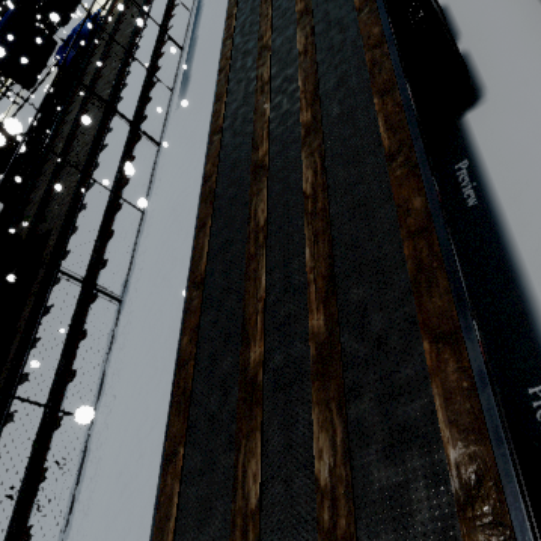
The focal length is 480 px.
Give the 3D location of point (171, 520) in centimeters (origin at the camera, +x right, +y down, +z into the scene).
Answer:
(-55, 141, 268)

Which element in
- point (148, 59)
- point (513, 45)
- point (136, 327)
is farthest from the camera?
point (148, 59)

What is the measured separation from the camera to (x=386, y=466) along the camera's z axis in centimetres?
189

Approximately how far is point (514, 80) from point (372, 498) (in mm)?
4656

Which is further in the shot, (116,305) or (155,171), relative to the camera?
(155,171)

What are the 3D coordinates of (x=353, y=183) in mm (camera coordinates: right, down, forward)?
(544, -542, 3119)

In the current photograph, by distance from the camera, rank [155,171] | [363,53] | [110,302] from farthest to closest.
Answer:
[155,171], [110,302], [363,53]

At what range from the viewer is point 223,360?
124 inches

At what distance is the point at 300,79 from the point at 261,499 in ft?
11.6

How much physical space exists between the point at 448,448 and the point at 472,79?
16.0ft

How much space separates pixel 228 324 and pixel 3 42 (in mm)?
24129

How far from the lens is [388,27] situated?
3.84 m

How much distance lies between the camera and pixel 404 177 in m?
2.76

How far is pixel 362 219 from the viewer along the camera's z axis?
2.86 metres

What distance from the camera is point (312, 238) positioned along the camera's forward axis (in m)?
3.10

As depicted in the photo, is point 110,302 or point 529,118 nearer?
point 529,118

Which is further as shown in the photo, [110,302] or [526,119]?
[110,302]

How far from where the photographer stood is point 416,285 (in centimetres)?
227

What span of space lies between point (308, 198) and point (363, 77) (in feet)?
3.54

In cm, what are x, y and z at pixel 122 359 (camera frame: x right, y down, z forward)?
(-205, 132, 725)

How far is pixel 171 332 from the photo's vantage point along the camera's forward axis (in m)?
6.87

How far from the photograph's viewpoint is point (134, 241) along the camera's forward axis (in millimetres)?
9093

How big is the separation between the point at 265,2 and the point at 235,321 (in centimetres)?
460
